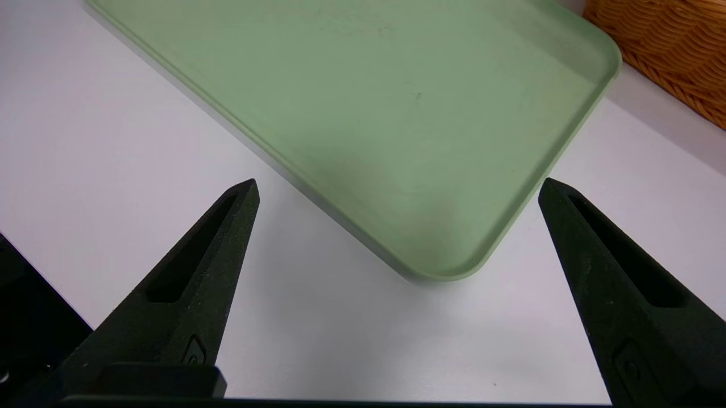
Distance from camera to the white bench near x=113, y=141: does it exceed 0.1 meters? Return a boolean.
True
